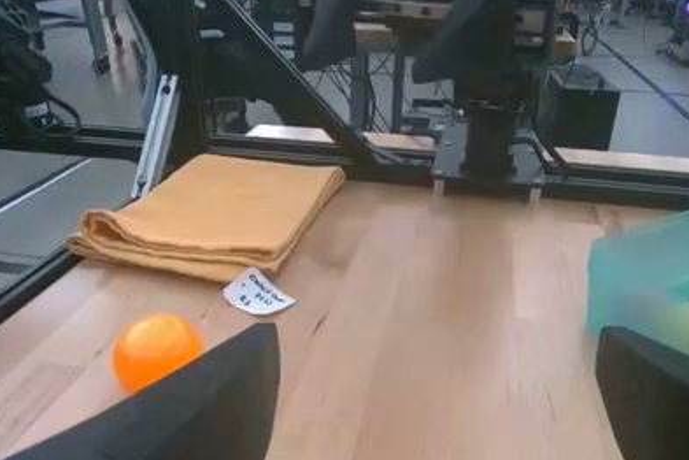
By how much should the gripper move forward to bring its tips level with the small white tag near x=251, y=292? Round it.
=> Roughly 32cm.
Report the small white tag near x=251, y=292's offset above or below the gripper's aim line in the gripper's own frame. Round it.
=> 12cm down.
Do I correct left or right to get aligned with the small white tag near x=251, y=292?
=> Left.
